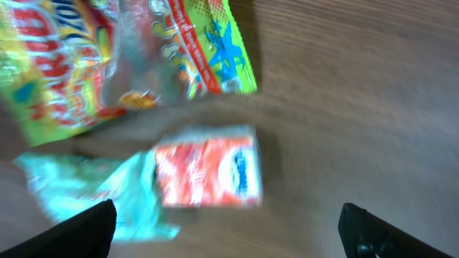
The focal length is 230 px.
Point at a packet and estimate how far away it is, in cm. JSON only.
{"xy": [208, 158], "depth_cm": 15.2}
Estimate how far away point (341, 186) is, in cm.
17.4
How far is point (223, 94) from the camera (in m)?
0.167
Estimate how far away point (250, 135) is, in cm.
15.0
